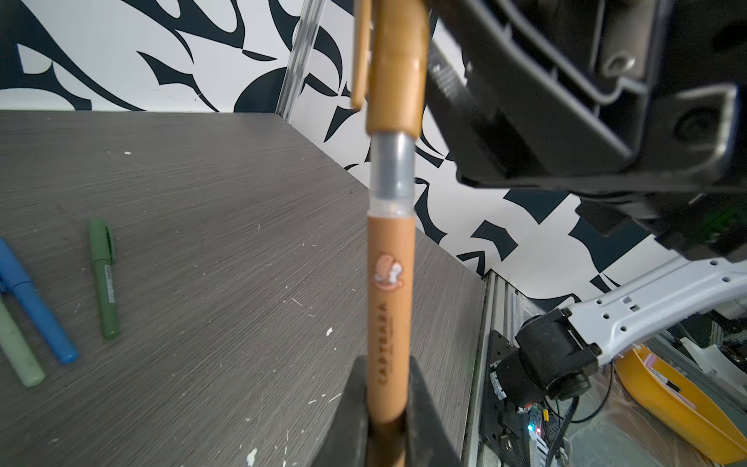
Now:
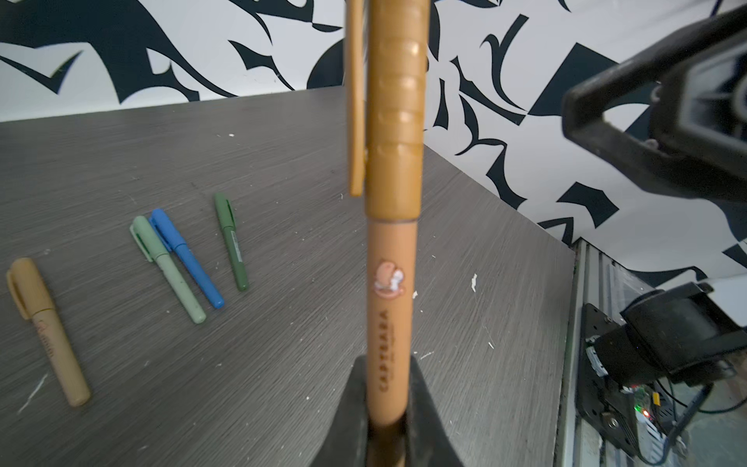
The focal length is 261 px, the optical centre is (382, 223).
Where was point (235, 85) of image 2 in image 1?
[142, 99]
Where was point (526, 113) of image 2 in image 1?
[444, 158]
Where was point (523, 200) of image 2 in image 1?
[444, 234]
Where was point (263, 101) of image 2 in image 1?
[177, 119]
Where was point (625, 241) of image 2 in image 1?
[524, 272]
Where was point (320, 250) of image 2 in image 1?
[224, 285]
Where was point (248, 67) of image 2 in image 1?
[161, 82]
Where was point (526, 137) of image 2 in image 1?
[445, 179]
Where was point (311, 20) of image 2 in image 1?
[241, 46]
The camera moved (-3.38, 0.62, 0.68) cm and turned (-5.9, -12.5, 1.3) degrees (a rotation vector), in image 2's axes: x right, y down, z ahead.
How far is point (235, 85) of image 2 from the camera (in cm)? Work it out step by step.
Match in image 1: (142, 99)
Lens distortion: small, but non-square pixels can throw off triangulation
Depth ≈ 54.5 cm
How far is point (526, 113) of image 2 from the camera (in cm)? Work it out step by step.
Match in image 1: (444, 158)
Lens distortion: small, but non-square pixels can throw off triangulation
Depth ≈ 57.7 cm
